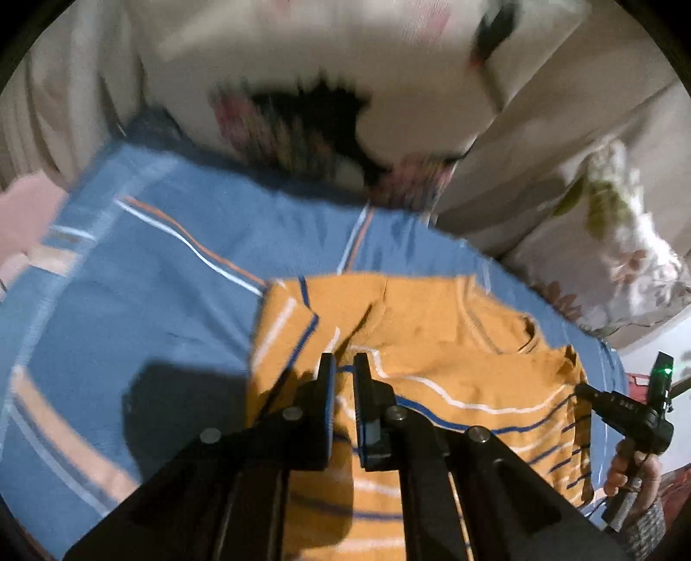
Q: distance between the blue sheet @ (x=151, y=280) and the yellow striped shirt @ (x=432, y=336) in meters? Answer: Roughly 0.214 m.
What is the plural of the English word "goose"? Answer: Geese
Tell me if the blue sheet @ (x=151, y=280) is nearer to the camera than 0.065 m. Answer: no
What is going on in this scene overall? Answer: A striped yellow-orange garment lies on blue fabric with white and orange stripes, with light-coloured floral fabric behind it. Dark gripper jaws reach in from the bottom, and at the right a hand holds a black device that is at the garment's edge.
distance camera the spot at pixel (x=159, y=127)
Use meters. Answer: It's about 0.202 m away.
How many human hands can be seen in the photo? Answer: One
